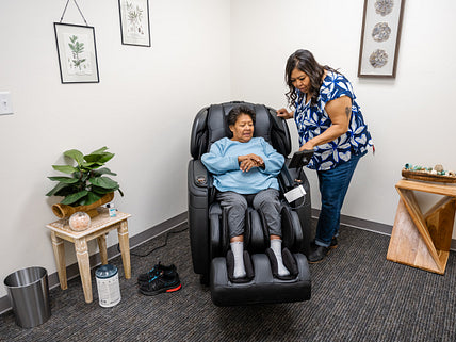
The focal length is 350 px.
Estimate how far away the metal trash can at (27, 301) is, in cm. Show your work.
Opposite edges: (27, 267), (27, 328)
Real size parallel to the image plane ≈ 30.1 cm
Size in the image = 328 - 267 = 61 px
Distance from the camera = focal length × real size / size in the image = 350 × 30.1 / 61 = 172.7 cm
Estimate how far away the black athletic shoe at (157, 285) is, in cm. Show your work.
Opposite edges: (138, 288), (180, 281)
Real size parallel to the image plane ≈ 24.7 cm
Size in the image = √((180 - 138)² + (288 - 281)²) = 43 px
Distance from the camera = focal length × real size / size in the image = 350 × 24.7 / 43 = 201.0 cm
